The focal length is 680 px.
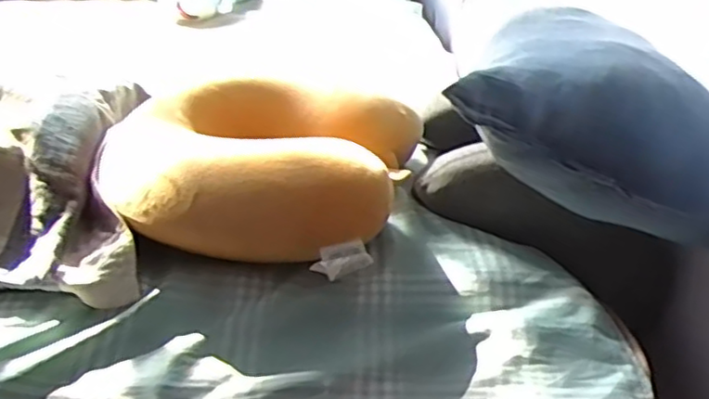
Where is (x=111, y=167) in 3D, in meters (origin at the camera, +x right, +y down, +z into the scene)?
(-0.209, -0.028, 0.583)

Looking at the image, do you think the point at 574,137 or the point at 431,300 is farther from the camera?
the point at 431,300

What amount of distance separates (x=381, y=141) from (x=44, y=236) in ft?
0.995

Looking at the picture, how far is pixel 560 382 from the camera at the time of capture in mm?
478

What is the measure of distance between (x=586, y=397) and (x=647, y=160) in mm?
168

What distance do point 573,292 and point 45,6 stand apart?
1.431 metres

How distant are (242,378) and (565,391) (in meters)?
0.225

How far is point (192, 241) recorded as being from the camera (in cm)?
53.9

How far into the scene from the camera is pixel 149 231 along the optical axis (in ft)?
1.741

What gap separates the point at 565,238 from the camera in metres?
0.600

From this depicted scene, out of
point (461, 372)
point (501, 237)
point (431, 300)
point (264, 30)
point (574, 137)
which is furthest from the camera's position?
point (264, 30)

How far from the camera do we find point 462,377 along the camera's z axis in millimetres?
476

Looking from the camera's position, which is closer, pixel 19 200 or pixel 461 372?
pixel 461 372

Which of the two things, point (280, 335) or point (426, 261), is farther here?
point (426, 261)

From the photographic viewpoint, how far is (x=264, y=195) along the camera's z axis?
51.9 cm

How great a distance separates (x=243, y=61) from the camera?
1.326 meters

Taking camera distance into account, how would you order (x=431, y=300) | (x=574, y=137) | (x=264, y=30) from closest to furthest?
(x=574, y=137), (x=431, y=300), (x=264, y=30)

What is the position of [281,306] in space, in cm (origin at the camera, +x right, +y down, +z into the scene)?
(-5.6, 8.2, 51.9)

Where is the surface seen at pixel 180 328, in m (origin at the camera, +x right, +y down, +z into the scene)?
(-0.128, 0.095, 0.496)

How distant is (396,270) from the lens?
0.543 meters

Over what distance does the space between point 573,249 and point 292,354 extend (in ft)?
0.896

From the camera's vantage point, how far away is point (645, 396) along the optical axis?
0.475m

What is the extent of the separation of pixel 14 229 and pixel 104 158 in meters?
0.093
